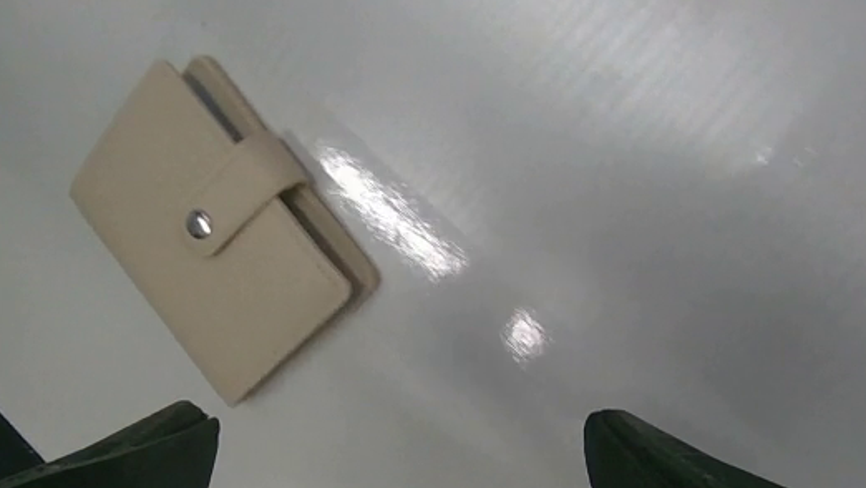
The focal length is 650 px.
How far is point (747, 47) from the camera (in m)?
0.172
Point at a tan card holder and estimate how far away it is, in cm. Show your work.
Pixel: (208, 211)
Edges: (125, 104), (306, 339)
Size in the image = √((306 - 125)² + (339 - 104)²) = 297 px
Physical size ≈ 11.0 cm
Depth = focal length · physical size / size in the image = 650 · 11.0 / 297 = 24.1 cm
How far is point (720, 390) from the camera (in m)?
0.194
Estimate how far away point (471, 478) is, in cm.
23.0
